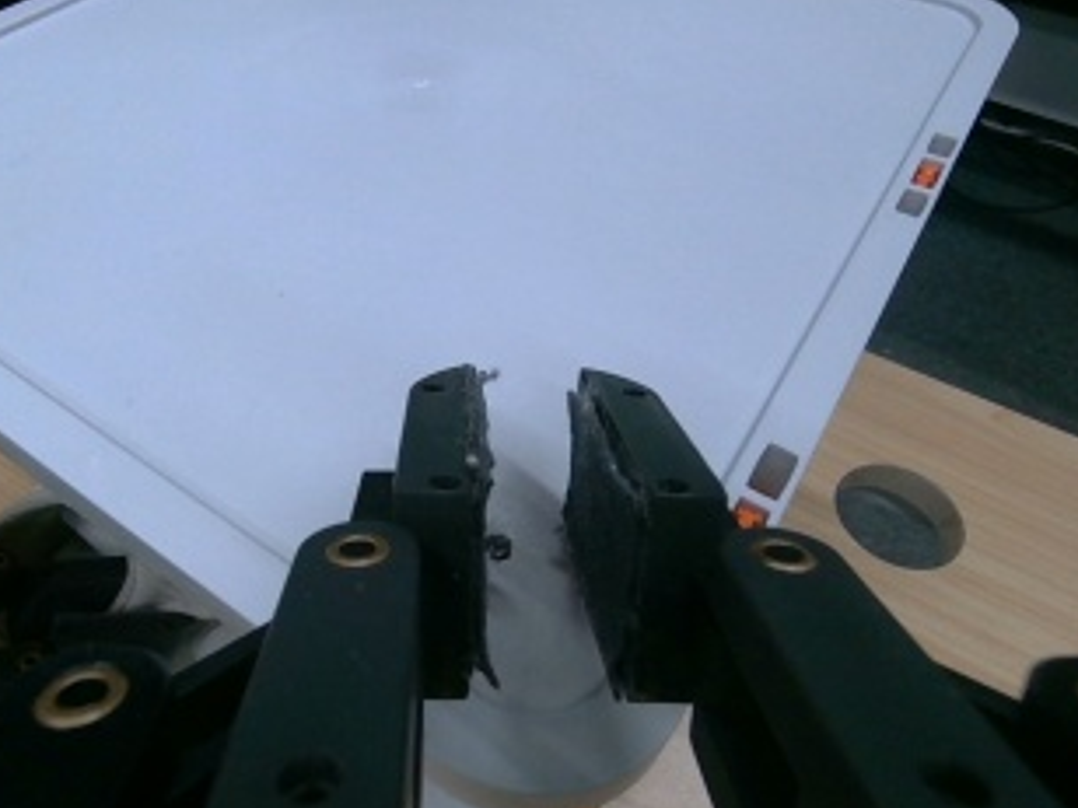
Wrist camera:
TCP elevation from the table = 17.4cm
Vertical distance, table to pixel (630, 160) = 16.6cm
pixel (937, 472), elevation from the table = 0.0cm
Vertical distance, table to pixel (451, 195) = 16.5cm
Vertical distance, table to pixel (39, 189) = 16.5cm
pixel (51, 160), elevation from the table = 16.6cm
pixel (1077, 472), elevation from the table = 0.0cm
